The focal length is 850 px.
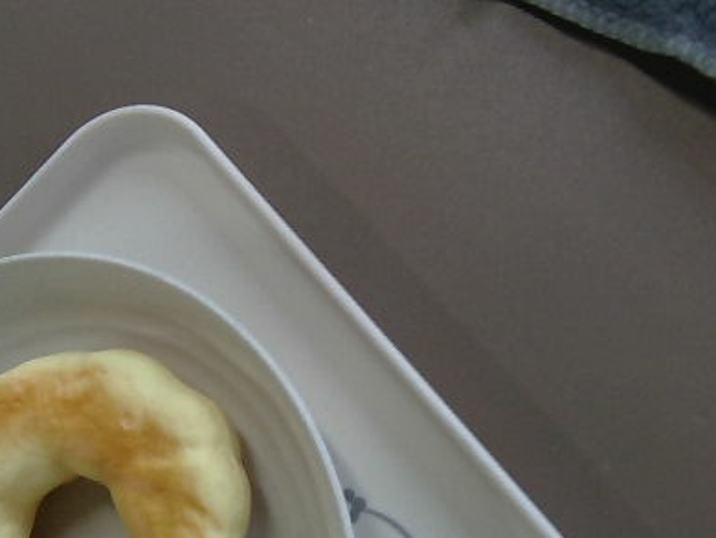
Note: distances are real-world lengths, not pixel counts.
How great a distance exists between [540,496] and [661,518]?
2.8 centimetres

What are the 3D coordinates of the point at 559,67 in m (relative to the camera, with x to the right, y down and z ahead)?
(0.055, -0.055, 0.239)

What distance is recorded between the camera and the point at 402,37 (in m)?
0.257

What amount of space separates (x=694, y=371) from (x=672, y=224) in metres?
0.037

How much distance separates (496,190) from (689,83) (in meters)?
0.055

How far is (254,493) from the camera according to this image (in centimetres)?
23.0

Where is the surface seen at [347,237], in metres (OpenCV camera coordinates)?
(-0.003, -0.009, 0.247)

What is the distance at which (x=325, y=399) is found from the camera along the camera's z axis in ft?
0.771

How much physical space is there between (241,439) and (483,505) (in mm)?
67

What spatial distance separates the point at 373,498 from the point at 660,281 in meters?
0.092

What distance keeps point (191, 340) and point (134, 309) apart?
2.1 cm

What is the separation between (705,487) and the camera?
202 mm

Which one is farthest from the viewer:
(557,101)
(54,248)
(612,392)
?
(54,248)

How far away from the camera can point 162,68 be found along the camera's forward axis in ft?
0.937

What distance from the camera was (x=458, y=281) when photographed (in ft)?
0.763

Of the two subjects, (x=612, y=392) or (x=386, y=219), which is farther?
(x=386, y=219)

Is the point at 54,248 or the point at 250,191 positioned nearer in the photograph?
the point at 250,191

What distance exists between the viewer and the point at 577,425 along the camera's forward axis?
0.699 feet

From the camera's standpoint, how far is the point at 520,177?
9.25 inches

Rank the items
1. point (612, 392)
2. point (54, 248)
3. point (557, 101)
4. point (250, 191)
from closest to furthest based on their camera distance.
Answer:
1. point (612, 392)
2. point (557, 101)
3. point (250, 191)
4. point (54, 248)

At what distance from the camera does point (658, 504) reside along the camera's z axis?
0.204 metres

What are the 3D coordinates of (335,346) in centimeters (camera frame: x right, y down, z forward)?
(-0.6, 2.2, 23.8)

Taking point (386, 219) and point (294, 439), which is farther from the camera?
point (386, 219)
